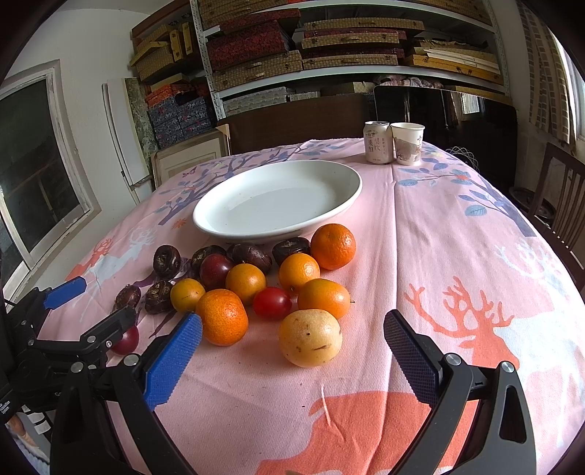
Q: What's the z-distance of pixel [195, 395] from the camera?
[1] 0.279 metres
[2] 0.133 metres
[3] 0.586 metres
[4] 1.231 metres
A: [2] 0.133 metres
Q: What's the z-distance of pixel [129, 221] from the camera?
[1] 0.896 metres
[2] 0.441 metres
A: [2] 0.441 metres
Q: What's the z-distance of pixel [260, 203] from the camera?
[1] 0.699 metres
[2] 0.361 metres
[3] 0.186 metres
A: [2] 0.361 metres
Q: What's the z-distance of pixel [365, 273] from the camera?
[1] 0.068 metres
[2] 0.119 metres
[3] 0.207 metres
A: [3] 0.207 metres
